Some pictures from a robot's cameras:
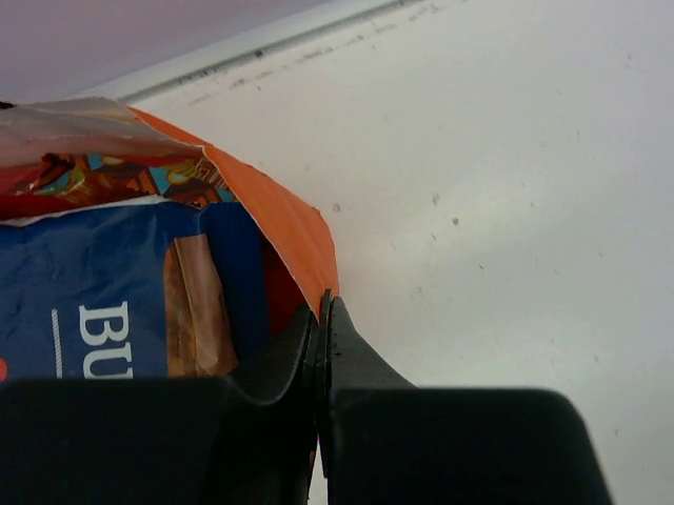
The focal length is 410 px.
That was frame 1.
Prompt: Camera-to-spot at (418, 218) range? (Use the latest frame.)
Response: 373 mm

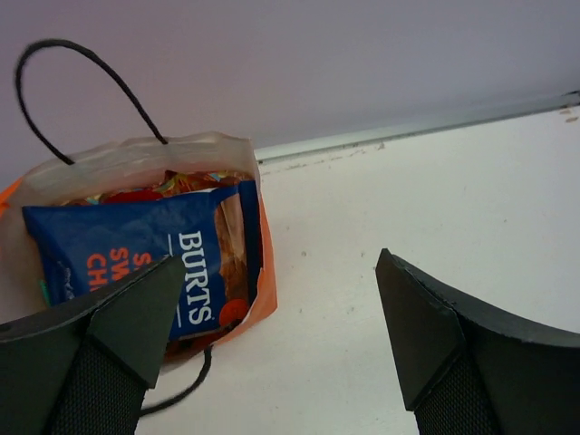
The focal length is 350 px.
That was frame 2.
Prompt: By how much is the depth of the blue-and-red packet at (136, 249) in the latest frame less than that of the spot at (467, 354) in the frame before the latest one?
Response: 87 mm

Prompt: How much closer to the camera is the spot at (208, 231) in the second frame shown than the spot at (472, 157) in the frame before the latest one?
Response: 71 mm

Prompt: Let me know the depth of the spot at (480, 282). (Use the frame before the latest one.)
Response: 369 mm

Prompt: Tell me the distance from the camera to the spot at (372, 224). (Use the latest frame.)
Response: 558 mm

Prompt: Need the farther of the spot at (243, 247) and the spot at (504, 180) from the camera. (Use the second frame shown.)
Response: the spot at (504, 180)

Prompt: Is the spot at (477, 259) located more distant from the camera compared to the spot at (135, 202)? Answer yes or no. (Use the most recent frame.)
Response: yes

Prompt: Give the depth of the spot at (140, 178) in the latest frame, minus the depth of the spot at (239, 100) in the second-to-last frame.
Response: -85 mm

